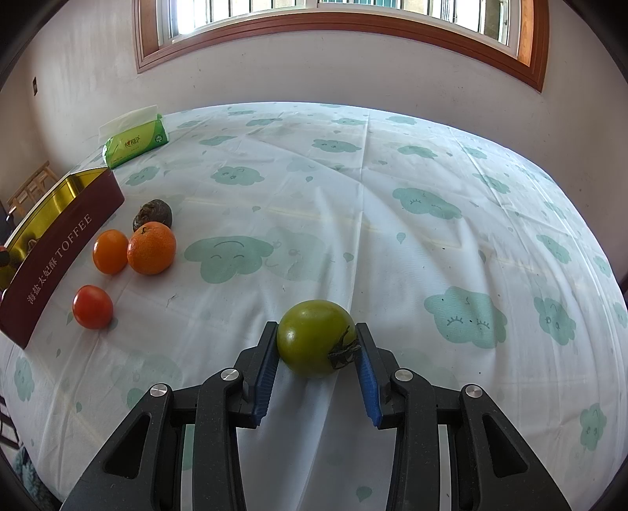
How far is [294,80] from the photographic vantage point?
1.975ft

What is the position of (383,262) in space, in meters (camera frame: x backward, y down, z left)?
(-0.162, -0.002, -0.047)

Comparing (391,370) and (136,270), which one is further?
(136,270)

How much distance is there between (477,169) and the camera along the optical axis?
11.22 inches

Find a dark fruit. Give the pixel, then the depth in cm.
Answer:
(152,213), 16.8 cm

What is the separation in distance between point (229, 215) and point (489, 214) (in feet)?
0.863

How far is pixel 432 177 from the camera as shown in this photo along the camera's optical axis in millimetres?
248

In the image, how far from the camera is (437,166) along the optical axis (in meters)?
0.271

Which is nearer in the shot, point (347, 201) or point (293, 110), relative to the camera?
point (347, 201)

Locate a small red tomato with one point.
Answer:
(92,307)

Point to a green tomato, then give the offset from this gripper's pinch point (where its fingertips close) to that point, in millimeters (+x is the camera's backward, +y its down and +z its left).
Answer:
(314, 335), offset (32, -8, 1)

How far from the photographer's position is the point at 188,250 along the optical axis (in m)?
0.171

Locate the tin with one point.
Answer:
(59, 244)

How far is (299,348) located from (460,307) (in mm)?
109

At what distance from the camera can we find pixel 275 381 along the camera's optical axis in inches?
4.40

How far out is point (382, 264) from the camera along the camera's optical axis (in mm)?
161

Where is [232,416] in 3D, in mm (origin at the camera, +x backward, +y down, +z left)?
(-65, 49, 27)

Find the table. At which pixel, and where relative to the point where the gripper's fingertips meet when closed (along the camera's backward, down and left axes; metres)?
[392,235], offset (-0.048, -0.060, -0.058)

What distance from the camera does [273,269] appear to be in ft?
0.522

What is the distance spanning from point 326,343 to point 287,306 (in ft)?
0.161

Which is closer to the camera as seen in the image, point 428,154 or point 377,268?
point 377,268

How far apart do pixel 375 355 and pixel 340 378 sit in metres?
0.032
